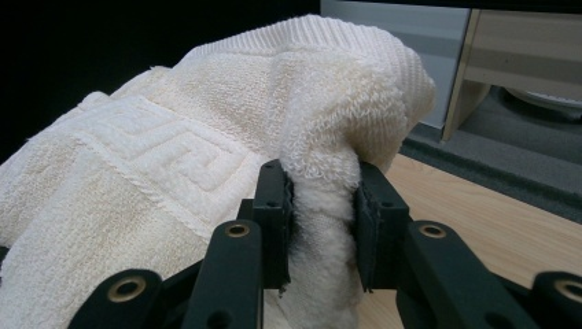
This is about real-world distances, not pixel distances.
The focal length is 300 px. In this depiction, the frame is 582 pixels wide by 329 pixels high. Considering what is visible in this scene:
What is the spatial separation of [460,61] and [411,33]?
0.748ft

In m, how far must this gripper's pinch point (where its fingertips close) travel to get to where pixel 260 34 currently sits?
0.073

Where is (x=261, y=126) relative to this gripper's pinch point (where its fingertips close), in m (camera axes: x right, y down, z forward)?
(-0.021, -0.022, 0.009)

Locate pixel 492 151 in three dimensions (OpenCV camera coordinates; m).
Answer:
(0.895, -0.056, 1.316)

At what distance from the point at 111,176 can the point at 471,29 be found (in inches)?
52.47

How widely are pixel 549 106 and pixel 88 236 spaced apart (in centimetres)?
188.4

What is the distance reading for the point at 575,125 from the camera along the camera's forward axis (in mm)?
1388

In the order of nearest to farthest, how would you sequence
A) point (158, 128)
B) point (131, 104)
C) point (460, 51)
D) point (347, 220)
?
point (347, 220), point (158, 128), point (131, 104), point (460, 51)

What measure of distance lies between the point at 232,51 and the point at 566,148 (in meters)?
1.653

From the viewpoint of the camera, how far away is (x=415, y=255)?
66 millimetres

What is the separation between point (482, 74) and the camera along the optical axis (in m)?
1.167

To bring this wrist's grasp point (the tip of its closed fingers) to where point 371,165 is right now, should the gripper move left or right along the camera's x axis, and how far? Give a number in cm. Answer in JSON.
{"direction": "right", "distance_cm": 1.8}

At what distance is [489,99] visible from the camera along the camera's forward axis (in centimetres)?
164.8

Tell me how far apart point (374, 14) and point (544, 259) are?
4.116 feet

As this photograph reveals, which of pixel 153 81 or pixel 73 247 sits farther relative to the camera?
pixel 153 81

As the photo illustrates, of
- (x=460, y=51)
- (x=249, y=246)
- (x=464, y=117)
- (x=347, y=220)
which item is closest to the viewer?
(x=249, y=246)

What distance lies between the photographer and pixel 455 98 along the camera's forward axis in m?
1.281

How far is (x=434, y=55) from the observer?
4.031 feet

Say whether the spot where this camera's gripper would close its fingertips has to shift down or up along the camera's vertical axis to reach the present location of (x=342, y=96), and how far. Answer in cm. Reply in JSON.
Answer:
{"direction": "up", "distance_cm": 2.7}

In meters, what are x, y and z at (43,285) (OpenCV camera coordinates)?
(-0.085, 0.042, 0.102)

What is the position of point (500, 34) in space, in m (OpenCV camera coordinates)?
(0.755, -0.465, 1.064)

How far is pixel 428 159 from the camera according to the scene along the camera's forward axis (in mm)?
1354

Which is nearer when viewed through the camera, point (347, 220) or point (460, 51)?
point (347, 220)

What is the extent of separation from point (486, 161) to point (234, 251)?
1478mm

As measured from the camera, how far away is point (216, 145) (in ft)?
0.421

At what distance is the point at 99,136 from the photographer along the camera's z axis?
135 millimetres

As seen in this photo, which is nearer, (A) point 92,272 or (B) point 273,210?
(B) point 273,210
